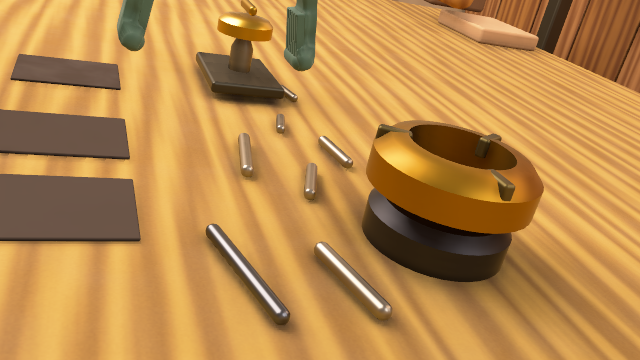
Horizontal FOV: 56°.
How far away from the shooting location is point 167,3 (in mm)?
1149

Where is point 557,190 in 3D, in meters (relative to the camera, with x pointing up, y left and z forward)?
(-0.012, -0.266, 0.674)

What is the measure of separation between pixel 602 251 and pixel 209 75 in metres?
0.47

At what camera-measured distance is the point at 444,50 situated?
1317 mm

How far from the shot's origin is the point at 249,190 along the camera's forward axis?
51.5cm

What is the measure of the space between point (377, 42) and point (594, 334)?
35.64 inches

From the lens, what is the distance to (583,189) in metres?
0.69

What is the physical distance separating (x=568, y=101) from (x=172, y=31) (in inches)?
28.20

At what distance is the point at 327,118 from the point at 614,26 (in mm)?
1954

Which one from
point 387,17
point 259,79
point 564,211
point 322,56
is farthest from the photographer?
point 387,17

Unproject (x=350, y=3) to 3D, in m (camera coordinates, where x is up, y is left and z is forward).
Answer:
(0.490, -0.085, 1.669)

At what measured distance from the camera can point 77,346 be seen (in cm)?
31.3

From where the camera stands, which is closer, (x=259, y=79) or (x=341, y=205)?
(x=341, y=205)

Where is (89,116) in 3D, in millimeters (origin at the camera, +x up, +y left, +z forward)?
(61, 222, 578)

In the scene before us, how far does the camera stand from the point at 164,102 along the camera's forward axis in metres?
0.66

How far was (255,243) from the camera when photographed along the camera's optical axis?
44.0cm

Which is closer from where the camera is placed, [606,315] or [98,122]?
[606,315]

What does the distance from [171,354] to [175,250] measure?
0.333ft

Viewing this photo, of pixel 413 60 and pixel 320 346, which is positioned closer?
pixel 320 346

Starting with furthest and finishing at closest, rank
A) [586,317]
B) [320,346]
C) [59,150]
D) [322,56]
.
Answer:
[322,56] → [59,150] → [586,317] → [320,346]

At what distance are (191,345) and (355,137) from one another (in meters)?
0.40

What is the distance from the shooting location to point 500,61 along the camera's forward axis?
1340mm

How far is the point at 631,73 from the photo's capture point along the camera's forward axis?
2.19 meters
